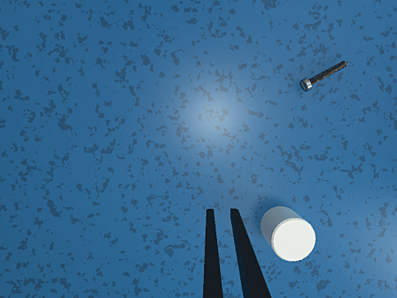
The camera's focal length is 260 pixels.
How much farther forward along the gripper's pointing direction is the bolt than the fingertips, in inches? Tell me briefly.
Roughly 5.3 inches.

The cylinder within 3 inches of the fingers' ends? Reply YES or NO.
NO

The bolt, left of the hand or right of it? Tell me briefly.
Going by the photo, right.

